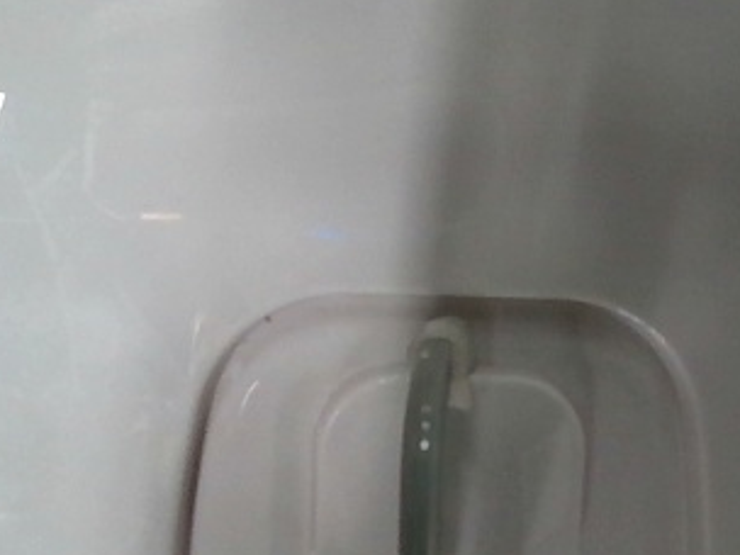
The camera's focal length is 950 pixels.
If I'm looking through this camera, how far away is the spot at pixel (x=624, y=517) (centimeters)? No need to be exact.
approx. 19 cm
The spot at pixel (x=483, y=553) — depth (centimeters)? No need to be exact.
approx. 19 cm
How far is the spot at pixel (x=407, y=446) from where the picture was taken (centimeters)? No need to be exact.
approx. 17 cm
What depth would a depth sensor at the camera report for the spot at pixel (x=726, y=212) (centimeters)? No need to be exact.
approx. 19 cm
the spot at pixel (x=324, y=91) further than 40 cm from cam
no
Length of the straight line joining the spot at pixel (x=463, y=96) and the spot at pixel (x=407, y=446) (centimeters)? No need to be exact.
approx. 7 cm
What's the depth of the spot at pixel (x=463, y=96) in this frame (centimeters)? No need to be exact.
approx. 18 cm
